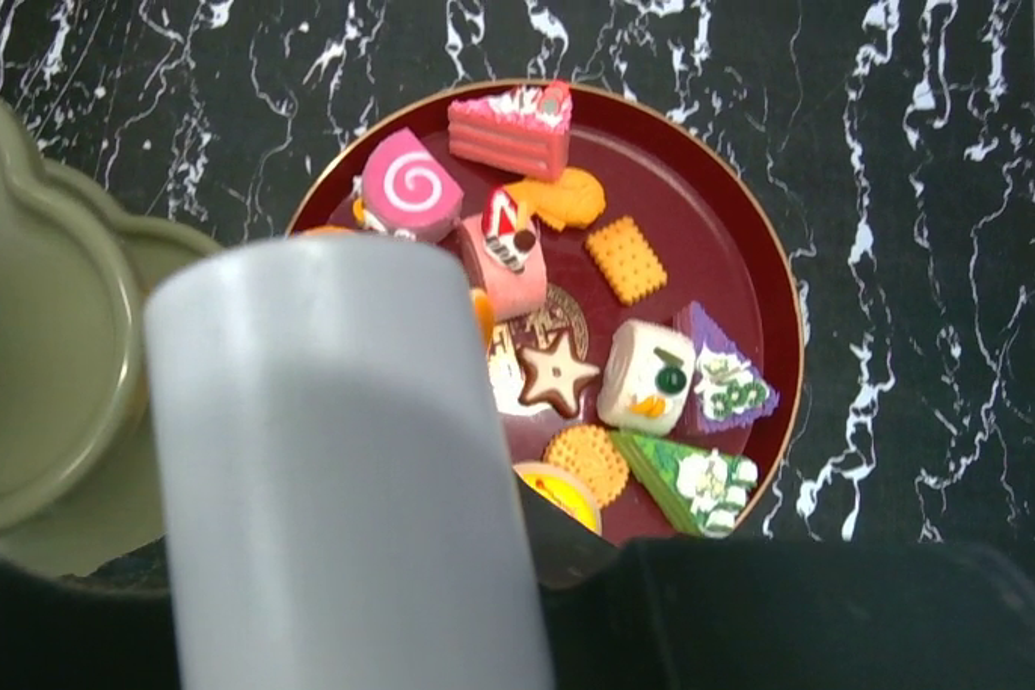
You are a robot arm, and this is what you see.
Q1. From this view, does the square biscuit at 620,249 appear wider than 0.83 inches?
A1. yes

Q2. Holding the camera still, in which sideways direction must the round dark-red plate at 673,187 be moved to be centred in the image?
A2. left

